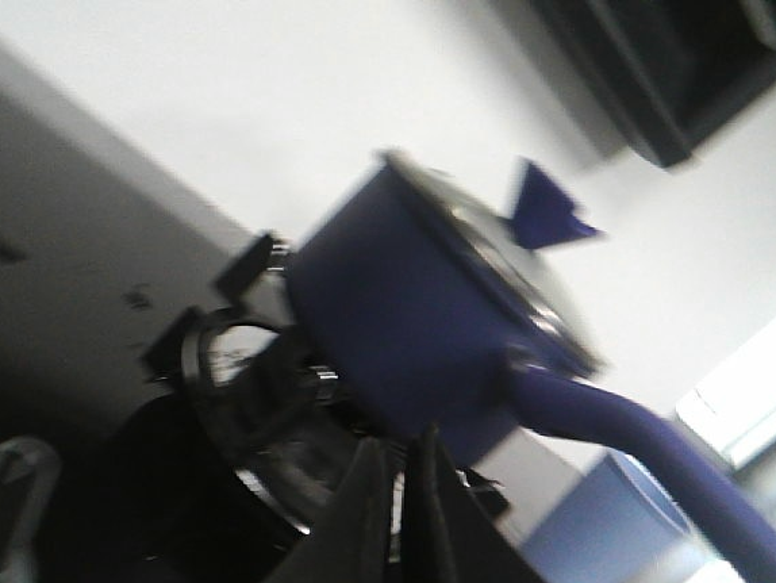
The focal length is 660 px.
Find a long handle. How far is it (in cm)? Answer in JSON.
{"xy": [644, 440], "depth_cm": 23.3}
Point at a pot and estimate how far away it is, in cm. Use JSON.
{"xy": [417, 326], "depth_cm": 29.4}
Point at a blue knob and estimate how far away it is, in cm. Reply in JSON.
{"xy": [546, 214], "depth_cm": 33.9}
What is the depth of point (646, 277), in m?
0.771
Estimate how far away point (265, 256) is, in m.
0.413
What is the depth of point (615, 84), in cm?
56.3
